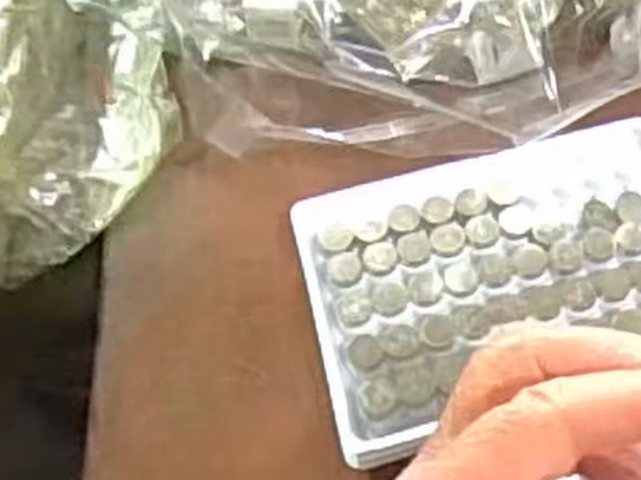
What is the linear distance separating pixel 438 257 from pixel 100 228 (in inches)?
5.31

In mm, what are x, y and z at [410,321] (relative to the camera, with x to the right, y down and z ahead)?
(30, 26, 346)

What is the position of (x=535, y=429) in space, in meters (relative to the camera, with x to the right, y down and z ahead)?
(0.042, 0.037, 0.207)

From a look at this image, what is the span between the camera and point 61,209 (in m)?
0.413

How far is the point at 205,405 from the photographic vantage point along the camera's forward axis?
36.8 centimetres

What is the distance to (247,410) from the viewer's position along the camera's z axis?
36.4cm

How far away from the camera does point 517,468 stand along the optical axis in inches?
8.12

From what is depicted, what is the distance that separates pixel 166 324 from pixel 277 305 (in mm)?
38

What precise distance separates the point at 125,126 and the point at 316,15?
86mm

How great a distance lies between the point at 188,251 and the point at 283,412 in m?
0.079

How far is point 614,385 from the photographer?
20.3cm

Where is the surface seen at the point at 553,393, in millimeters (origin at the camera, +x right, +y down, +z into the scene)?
(46, 30, 207)

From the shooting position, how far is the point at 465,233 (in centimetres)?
35.6

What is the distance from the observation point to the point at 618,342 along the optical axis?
226 mm

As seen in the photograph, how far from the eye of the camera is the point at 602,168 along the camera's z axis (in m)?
0.368

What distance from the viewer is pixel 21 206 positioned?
0.403m
